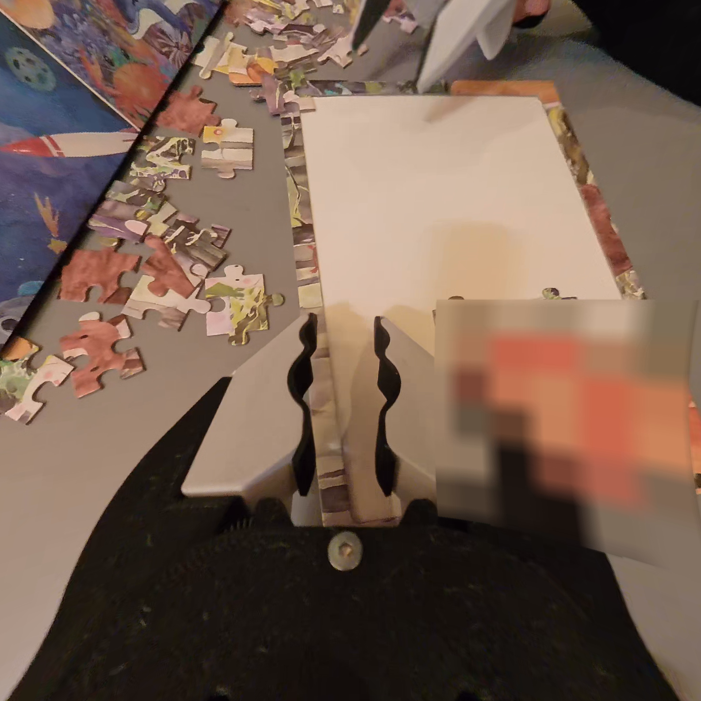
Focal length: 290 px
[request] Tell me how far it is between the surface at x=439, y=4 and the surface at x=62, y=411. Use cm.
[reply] About 33 centimetres
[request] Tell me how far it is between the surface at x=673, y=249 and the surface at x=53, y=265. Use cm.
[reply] About 38 centimetres
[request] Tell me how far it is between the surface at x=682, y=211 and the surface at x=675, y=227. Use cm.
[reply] About 2 centimetres
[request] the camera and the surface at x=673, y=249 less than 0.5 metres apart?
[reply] Yes
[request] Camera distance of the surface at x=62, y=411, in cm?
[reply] About 14 centimetres
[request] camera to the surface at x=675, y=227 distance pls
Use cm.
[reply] About 21 centimetres
